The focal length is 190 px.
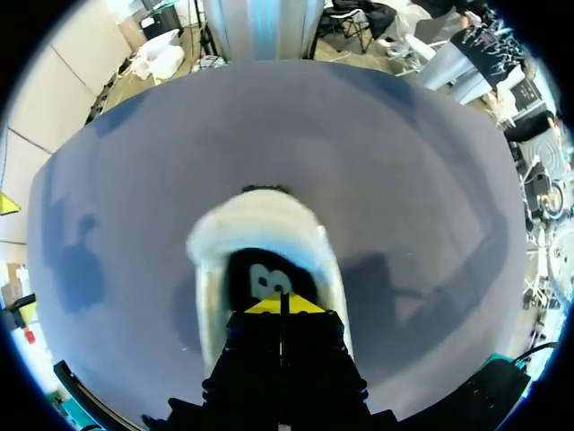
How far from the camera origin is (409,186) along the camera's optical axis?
0.603 ft

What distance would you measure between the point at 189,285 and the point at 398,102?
35.1cm

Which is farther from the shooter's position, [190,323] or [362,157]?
[362,157]

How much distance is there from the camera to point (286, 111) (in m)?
0.188

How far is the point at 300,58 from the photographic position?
48.2 cm

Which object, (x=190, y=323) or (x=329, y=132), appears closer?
(x=190, y=323)

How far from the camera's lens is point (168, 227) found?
0.545 feet

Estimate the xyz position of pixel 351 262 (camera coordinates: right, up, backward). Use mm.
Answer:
(62, -41, -170)

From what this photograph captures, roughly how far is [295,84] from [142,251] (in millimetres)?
267

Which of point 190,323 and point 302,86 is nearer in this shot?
point 190,323

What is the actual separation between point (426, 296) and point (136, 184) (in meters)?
0.370

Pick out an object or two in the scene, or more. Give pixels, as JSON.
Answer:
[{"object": "insole", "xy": [256, 270]}]

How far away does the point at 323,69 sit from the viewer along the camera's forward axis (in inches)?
7.94

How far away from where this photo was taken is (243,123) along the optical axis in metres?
0.184

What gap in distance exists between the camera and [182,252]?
164mm

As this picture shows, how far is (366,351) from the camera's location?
0.516 ft

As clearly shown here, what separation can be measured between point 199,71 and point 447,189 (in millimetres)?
392

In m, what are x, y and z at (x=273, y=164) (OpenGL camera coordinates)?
(-0.011, 0.054, -0.179)
